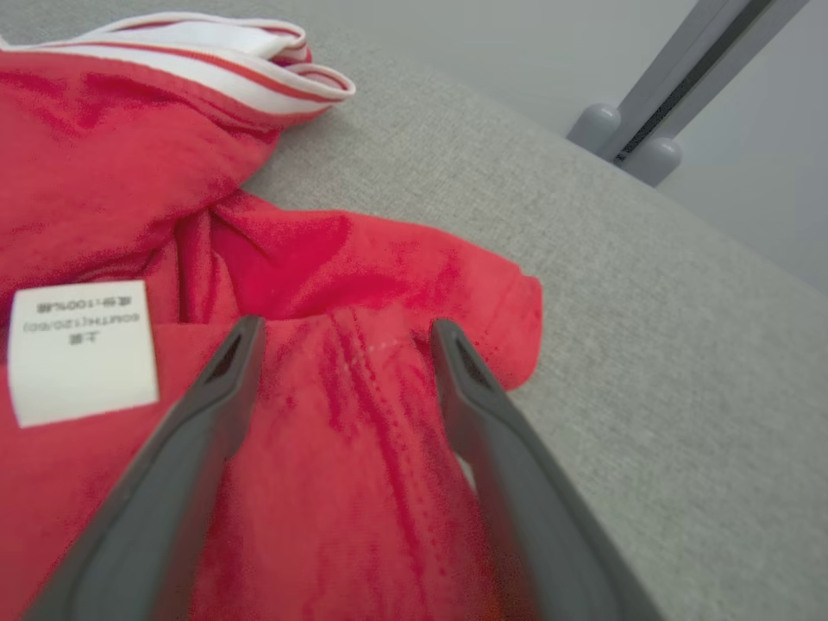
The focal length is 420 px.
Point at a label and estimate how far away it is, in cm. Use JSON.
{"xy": [83, 350], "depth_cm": 8.5}
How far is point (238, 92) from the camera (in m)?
0.129
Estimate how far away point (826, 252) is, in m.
0.400
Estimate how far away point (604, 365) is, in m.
0.150
